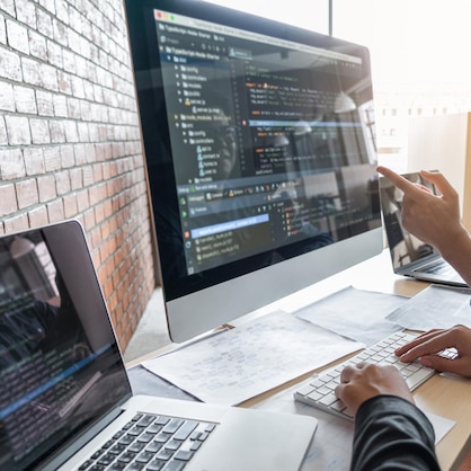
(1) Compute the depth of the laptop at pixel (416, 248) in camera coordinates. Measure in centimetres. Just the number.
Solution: 104.1
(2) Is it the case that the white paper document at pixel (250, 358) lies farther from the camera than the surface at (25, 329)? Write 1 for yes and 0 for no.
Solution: 1
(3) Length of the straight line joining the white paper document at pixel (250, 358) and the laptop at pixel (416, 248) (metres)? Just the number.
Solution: 0.512
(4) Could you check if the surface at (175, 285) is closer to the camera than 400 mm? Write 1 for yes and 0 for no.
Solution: 0
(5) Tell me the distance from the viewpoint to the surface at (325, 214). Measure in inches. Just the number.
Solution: 31.2
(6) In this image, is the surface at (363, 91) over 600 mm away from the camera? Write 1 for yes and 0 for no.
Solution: 1
